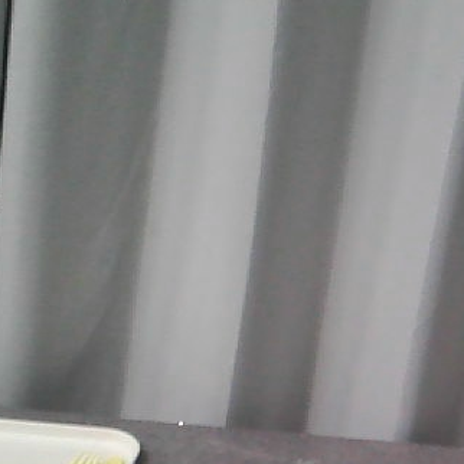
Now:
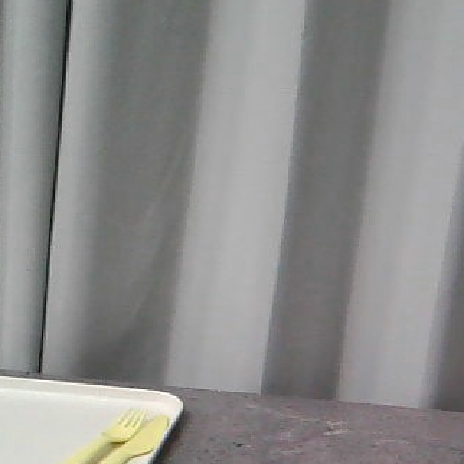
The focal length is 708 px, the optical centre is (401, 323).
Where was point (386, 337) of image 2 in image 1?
[362, 366]
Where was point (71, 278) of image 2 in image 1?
[17, 301]
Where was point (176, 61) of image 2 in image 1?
[135, 65]
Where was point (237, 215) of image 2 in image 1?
[202, 234]
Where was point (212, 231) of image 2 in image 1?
[175, 250]
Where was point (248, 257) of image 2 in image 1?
[214, 279]
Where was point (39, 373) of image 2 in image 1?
out of view
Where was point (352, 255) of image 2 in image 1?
[327, 279]
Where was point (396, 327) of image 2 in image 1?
[373, 355]
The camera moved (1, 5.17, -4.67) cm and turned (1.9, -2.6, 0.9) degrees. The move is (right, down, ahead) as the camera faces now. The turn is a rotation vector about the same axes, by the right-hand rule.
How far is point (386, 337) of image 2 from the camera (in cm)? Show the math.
Match in image 1: (362, 366)
Lens distortion: small
With the camera's turn undone = (362, 366) rotated by (-1.9, 2.6, -0.9) degrees = (395, 390)
Shift in y = 390 - 337 = 53 px
Pixels from centre = 390 - 323 = 67 px
Depth = (focal length * move down - pixels from centre * move ahead) / shift = (708 * 5.17 - 67 * (-4.67)) / 53 = (3660.36 - (-312.89)) / 53 = 3973.25 / 53 = 75.0 cm
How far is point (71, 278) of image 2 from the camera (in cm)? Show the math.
Match in image 1: (17, 301)
Lens distortion: small
With the camera's turn undone = (17, 301) rotated by (-1.9, 2.6, -0.9) degrees = (58, 330)
Shift in y = 330 - 278 = 52 px
Pixels from centre = 330 - 323 = 7 px
Depth = (focal length * move down - pixels from centre * move ahead) / shift = (708 * 5.17 - 7 * (-4.67)) / 52 = (3660.36 - (-32.69)) / 52 = 3693.05 / 52 = 71.0 cm
